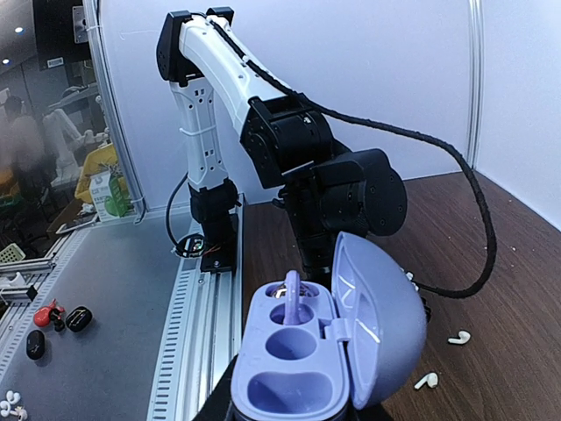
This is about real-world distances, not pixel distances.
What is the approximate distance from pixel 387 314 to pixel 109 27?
0.811 metres

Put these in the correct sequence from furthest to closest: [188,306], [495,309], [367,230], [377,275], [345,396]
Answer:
[188,306], [495,309], [367,230], [377,275], [345,396]

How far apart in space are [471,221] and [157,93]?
2.597ft

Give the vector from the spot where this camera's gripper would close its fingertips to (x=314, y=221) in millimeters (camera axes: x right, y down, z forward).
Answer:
(27, -42, 191)

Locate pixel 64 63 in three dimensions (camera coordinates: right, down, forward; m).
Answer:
(-0.613, -0.403, 0.600)

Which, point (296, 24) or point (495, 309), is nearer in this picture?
point (495, 309)

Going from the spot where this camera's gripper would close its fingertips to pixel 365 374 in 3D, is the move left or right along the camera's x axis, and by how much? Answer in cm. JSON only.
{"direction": "right", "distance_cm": 1.6}

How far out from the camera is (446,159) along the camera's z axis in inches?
31.69

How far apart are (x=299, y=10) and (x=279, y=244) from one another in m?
0.539

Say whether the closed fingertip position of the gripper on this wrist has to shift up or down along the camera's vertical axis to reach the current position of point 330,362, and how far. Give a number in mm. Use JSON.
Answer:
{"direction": "up", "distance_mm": 18}

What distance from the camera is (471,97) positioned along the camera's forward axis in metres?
0.734

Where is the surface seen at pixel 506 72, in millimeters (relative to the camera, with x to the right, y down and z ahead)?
(591, -363, 582)

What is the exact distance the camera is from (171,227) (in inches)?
27.51

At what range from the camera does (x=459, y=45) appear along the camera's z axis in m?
0.659

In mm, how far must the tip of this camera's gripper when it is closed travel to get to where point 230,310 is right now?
381

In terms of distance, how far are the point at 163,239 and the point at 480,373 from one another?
66.2cm

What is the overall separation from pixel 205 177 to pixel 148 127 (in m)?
0.316

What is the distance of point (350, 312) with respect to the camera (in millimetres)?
78

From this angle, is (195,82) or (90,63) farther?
(90,63)

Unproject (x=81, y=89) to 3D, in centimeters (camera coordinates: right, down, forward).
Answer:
(-58.2, -34.3, 66.9)

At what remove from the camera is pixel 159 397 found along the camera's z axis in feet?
1.023

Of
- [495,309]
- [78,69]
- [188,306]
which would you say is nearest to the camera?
[495,309]

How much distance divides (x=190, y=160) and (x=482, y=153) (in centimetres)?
82.9

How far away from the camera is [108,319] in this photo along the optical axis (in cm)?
43.9

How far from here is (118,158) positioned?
69.6 cm

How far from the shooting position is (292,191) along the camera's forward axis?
283 millimetres

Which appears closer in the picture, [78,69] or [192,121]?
[192,121]
